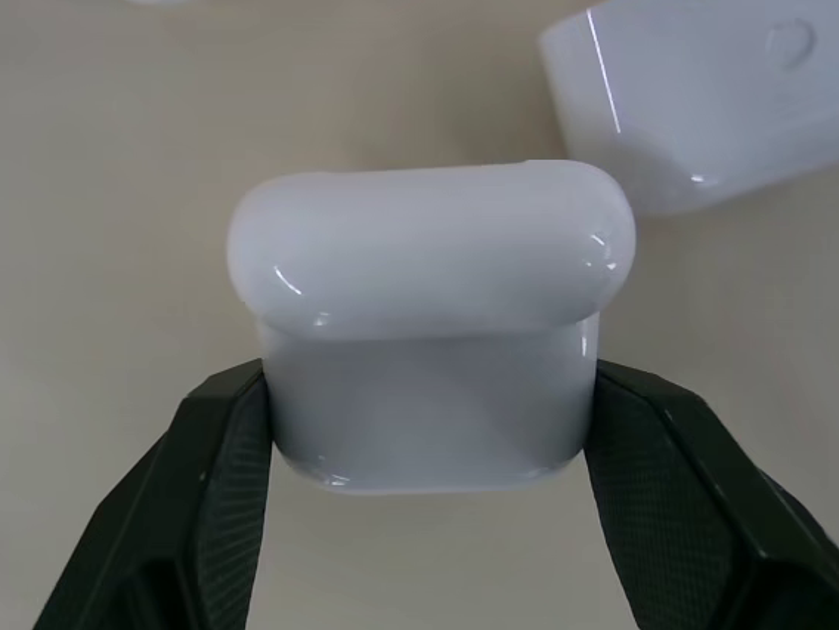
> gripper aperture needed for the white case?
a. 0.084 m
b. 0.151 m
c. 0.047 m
c. 0.047 m
